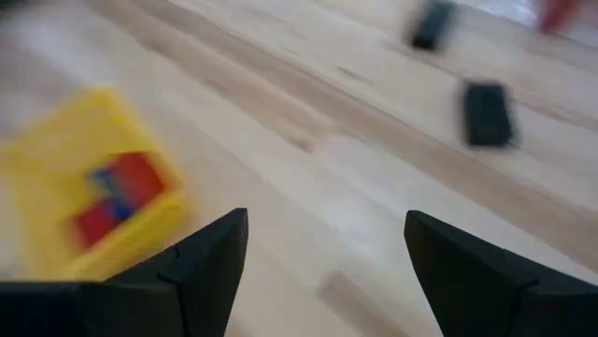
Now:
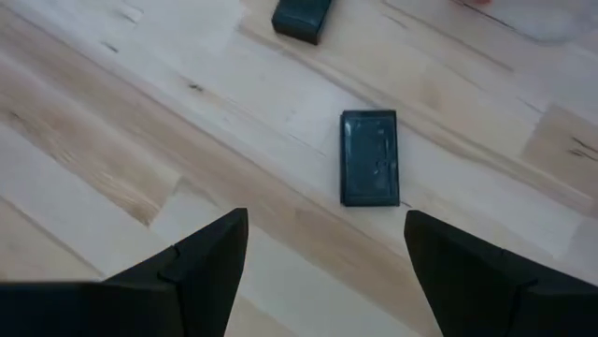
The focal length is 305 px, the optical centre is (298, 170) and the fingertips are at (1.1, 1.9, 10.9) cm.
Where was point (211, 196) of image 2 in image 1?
[360, 137]
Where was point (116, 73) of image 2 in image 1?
[294, 65]
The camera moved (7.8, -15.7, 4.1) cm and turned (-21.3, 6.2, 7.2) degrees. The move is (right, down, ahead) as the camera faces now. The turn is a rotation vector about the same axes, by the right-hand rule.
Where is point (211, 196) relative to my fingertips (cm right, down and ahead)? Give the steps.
Match in image 1: (360, 137)
Lens distortion: small
Without the rotation = (360, 137) rotated by (21.3, -6.2, -7.2) degrees = (319, 7)
Shift in y = 7 - 196 = -189 px
Pixels from centre = 7 - 170 = -163 px
Depth = (focal length * move down - pixels from centre * move ahead) / shift = (305 * (-15.7) - (-163) * 4.1) / (-189) = (-4788.5 - (-668.3)) / (-189) = -4120.2 / (-189) = 21.8 cm
Right of the camera = (x - centre x) * depth / focal length = (211 - 298) * 21.8 / 305 = -6.2 cm
Down from the camera = (y - centre y) * depth / focal length = (196 - 170) * 21.8 / 305 = 1.9 cm
From the fingertips = (right, down, depth) - fingertips = (-6.2, 1.9, 21.8) - (1.1, 1.9, 10.9) = (-7.3, 0.0, 10.9) cm
Between the fingers? no
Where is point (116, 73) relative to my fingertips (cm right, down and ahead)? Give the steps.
Match in image 1: (294, 65)
Lens distortion: small
Without the rotation = (294, 65) rotated by (21.3, -6.2, -7.2) degrees = (231, -86)
Shift in y = -86 - 73 = -159 px
Pixels from centre = -86 - 170 = -256 px
Depth = (focal length * move down - pixels from centre * move ahead) / shift = (305 * (-15.7) - (-256) * 4.1) / (-159) = (-4788.5 - (-1049.6)) / (-159) = -3738.9 / (-159) = 23.5 cm
Right of the camera ≈ -14.2 cm
Down from the camera ≈ -7.6 cm
From the fingertips = (right, down, depth) - fingertips = (-14.2, -7.6, 23.5) - (1.1, 1.9, 10.9) = (-15.3, -9.5, 12.6) cm
Between the fingers? no
